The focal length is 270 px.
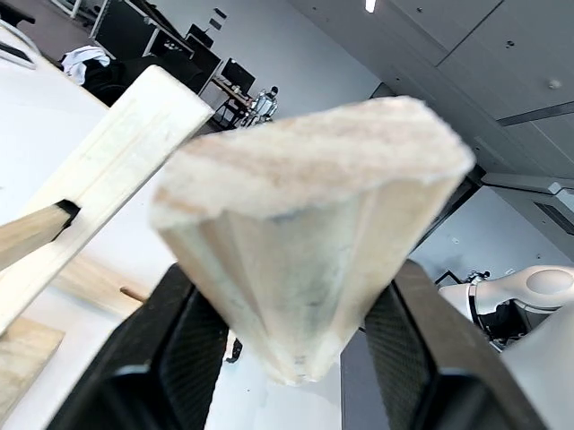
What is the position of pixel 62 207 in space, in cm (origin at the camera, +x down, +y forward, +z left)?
(-1.5, 14.4, 12.2)

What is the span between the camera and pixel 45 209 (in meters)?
0.14

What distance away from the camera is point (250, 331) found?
8.0 centimetres

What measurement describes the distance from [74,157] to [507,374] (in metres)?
0.20

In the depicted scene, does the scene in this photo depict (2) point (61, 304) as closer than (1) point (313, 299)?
No

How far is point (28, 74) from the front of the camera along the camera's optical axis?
54.3 cm

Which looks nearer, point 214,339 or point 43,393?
point 214,339

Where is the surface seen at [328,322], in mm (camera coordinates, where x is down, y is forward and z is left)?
(24, 74, -10)

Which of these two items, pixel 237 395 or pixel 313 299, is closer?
pixel 313 299

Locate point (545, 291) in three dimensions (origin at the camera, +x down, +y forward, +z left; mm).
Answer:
(59, 281, -263)

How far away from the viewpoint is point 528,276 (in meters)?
0.30

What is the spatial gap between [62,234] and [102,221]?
2.2cm

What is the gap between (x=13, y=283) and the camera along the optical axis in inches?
6.25

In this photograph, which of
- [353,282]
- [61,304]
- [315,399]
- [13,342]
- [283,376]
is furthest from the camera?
[315,399]

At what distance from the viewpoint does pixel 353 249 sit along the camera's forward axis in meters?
0.06

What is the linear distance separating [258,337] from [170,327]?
3.3cm

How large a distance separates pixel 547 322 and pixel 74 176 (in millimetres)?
402

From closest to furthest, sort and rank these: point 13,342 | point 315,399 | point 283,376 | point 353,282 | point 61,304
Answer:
point 353,282, point 283,376, point 13,342, point 61,304, point 315,399

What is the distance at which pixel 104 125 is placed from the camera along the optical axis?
146 mm

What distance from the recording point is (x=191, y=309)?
6.1 cm

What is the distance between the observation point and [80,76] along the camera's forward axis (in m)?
1.23

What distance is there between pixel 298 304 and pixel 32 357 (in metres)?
0.23

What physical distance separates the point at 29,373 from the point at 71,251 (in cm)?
10.0
